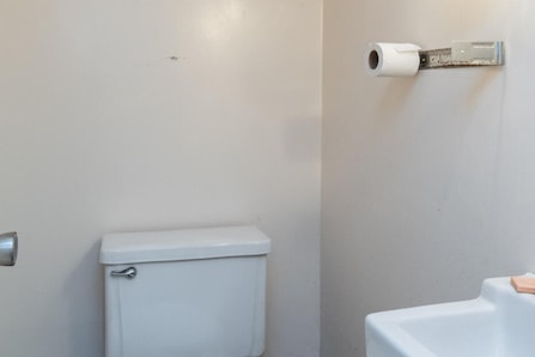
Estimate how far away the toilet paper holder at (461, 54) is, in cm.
114.0
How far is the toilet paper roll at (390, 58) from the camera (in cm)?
135.8
